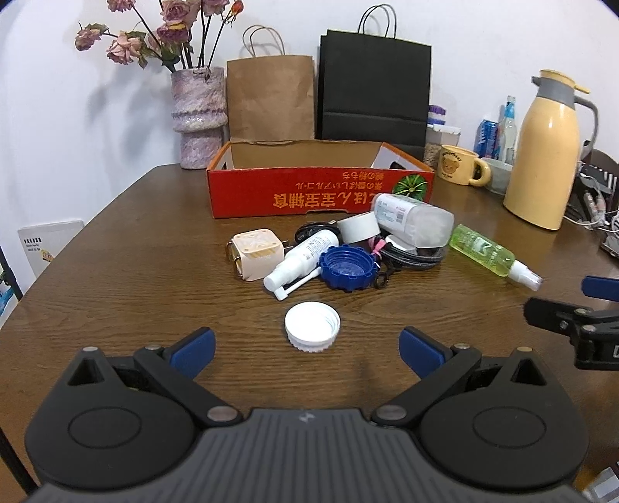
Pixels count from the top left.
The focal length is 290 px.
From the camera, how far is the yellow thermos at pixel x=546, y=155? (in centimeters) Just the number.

36.3

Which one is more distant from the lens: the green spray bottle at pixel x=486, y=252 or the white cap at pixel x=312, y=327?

green spray bottle

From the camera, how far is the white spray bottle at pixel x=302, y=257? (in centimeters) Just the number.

26.6

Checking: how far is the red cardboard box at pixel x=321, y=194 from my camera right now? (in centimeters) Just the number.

38.7

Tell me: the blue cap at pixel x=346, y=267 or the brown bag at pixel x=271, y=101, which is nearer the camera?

blue cap

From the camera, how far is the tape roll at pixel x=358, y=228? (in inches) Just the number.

12.2

